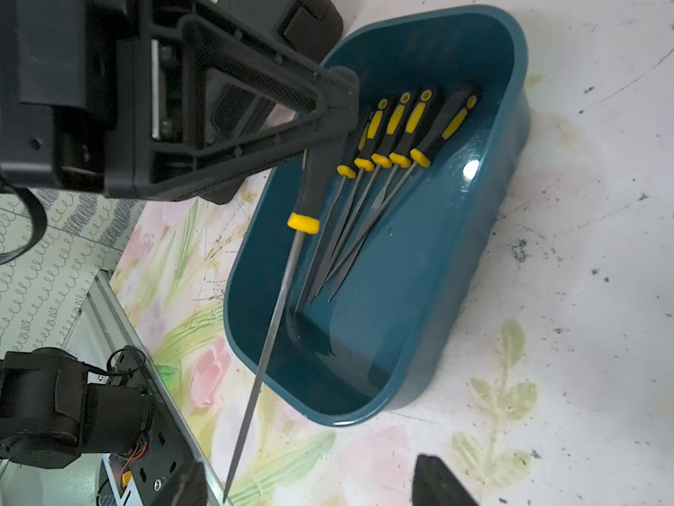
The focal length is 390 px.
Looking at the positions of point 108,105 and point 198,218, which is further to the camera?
point 198,218

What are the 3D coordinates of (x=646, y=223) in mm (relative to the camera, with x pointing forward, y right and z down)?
(216, 159, -14)

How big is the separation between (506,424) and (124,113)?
231 mm

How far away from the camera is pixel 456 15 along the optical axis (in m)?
0.246

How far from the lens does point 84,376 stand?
1.215ft

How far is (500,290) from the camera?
24.8 centimetres

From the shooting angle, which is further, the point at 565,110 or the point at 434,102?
the point at 434,102

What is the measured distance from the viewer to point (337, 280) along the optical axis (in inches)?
12.58

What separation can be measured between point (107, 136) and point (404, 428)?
22.8 centimetres

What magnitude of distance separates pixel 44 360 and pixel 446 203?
0.365m

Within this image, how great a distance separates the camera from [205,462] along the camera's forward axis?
0.350 metres

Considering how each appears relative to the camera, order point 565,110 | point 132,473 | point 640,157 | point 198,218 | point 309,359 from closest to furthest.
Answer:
point 640,157, point 565,110, point 309,359, point 132,473, point 198,218

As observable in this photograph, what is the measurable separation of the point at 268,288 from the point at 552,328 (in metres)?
0.202

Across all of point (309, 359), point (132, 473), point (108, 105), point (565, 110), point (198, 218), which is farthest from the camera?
point (198, 218)

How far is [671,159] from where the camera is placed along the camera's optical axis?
0.219 m

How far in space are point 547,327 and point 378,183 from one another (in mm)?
158

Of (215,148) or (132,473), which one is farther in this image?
(132,473)

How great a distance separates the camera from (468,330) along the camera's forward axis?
25.1 cm

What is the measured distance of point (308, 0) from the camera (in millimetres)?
376

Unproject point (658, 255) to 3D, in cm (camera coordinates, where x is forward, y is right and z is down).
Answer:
(20.9, 15.9, 0.1)

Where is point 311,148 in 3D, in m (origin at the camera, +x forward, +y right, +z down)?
(0.150, -0.010, -0.037)

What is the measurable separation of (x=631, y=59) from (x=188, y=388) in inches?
17.00

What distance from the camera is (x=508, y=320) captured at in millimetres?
240
